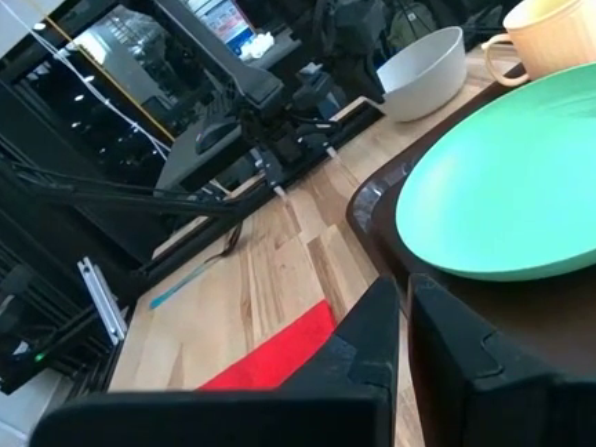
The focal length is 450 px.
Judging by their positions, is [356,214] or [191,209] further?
[191,209]

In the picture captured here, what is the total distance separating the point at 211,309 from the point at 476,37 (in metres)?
0.59

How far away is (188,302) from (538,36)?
54.6cm

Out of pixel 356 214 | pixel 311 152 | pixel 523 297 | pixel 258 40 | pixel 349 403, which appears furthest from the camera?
pixel 258 40

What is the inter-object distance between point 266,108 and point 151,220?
33.5 centimetres

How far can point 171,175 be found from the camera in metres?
1.17

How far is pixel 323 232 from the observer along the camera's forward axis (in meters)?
0.56

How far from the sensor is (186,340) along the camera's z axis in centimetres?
57.2

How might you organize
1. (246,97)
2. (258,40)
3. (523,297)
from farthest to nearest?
(258,40), (246,97), (523,297)

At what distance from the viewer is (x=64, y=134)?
3.44 metres

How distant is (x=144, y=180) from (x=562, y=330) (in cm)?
365.9

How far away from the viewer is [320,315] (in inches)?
16.49

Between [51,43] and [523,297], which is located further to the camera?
[51,43]

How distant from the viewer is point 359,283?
0.43 m

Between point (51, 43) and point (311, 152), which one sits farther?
point (51, 43)

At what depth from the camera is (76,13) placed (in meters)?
3.23

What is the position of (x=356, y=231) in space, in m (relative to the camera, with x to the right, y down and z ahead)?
(0.063, 0.008, 0.466)

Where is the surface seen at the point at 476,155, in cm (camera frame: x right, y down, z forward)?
(17.6, -6.7, 42.2)

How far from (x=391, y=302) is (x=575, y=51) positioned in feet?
1.43

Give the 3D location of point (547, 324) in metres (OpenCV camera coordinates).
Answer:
(0.156, 0.064, 0.263)

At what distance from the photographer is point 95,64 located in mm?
3337

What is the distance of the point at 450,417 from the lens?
0.07 m

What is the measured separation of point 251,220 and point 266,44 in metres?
0.61
